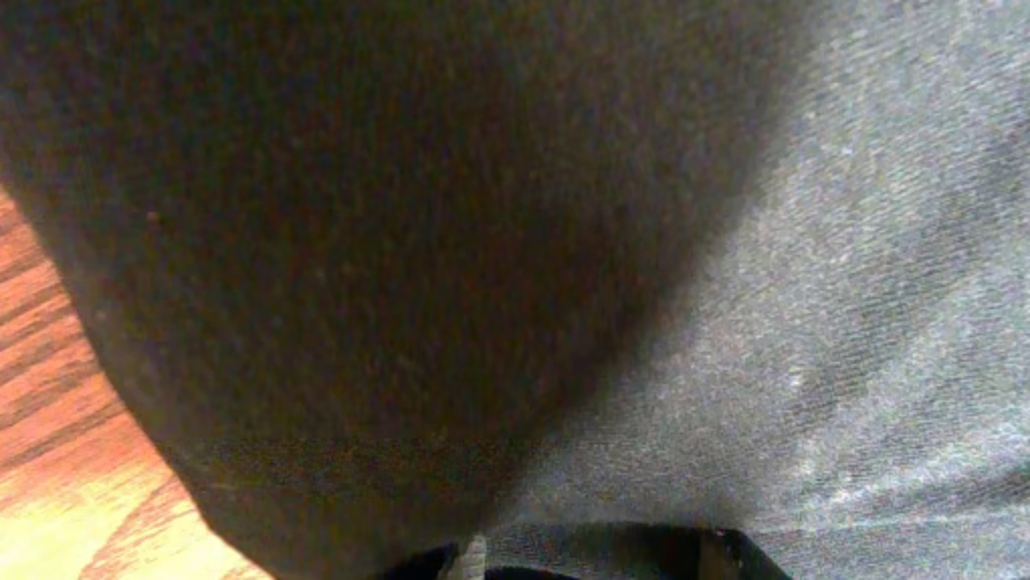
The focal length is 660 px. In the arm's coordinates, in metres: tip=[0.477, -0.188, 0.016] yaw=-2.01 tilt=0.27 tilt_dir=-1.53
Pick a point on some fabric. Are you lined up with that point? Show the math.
Fabric: pixel (568, 243)
Spot straight below the gripper: (579, 523)
Gap right in the picture: about -0.002 m
Gap up in the picture: about 0.044 m
Picture right, in the arm's axes = (cos(yaw), sin(yaw)) = (cos(-2.01), sin(-2.01)) = (-0.425, -0.905)
Picture up, in the arm's axes = (-sin(yaw), cos(yaw)) = (0.905, -0.425)
Move = gap right * picture right + gap up * picture up = -0.002 * (-0.425, -0.905) + 0.044 * (0.905, -0.425) = (0.041, -0.017) m
Target = tip + move = (0.477, -0.188) + (0.041, -0.017) = (0.518, -0.205) m
Length of the move = sqrt(0.041^2 + (-0.017)^2) = 0.044 m
Lined up (within 0.02 m)? 0.044 >= 0.02, so no
